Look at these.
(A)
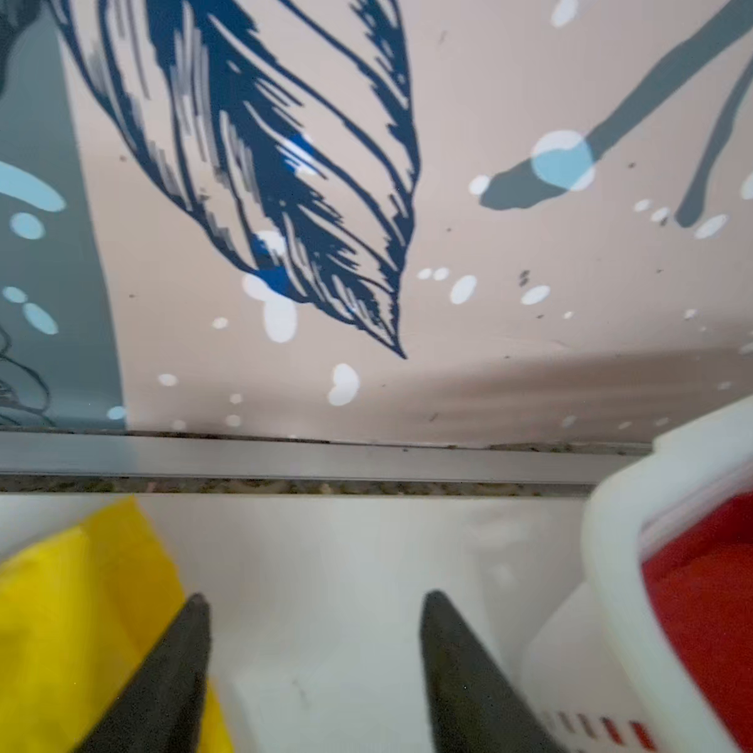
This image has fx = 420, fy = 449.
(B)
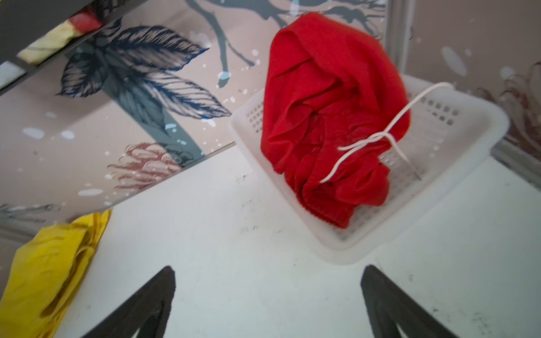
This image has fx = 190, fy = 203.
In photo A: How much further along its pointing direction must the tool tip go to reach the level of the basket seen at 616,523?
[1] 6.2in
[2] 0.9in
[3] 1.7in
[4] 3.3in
[2]
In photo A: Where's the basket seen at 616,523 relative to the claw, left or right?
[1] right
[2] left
[1]
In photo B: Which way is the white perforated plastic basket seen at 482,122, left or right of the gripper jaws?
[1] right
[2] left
[1]
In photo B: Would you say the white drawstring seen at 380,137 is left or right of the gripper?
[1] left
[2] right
[2]
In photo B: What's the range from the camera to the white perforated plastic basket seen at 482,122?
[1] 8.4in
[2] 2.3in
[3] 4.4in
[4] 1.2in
[1]
